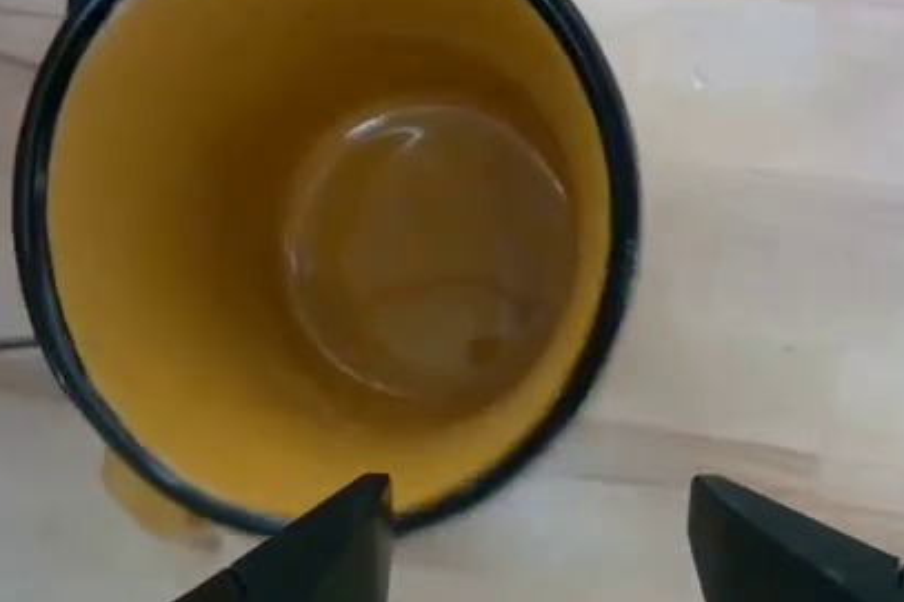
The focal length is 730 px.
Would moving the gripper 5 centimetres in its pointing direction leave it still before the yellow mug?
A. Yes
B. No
A
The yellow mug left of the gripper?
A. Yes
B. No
A
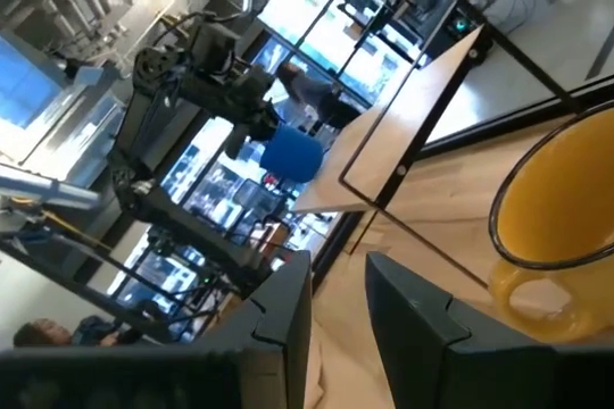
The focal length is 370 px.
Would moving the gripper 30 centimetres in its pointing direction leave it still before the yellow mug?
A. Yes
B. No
B
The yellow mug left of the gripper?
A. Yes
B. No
B
